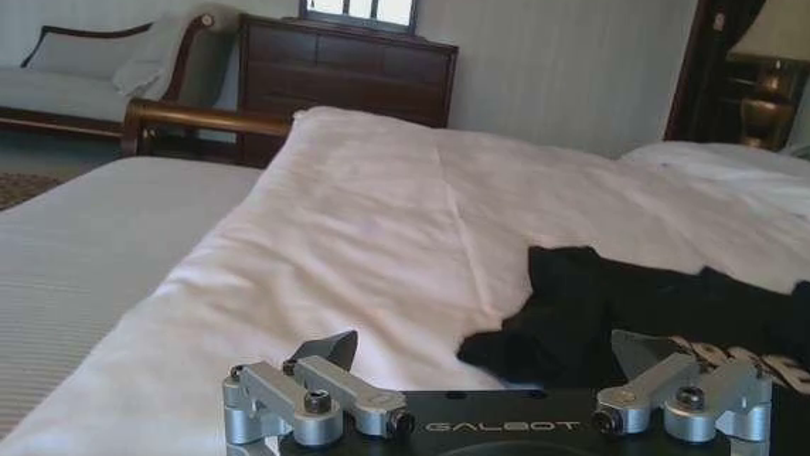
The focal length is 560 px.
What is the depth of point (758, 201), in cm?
125.6
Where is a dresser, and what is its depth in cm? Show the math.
Pixel: (298, 64)
Edge pixels: (239, 62), (452, 85)
Size in the image = √((452 − 239)² + (85 − 62)²) = 214 px
Physical size ≈ 113.3 cm
Distance from the camera = focal length × physical size / size in the image = 560 × 113.3 / 214 = 296.5 cm
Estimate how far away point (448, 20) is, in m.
3.458
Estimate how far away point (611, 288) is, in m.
0.607
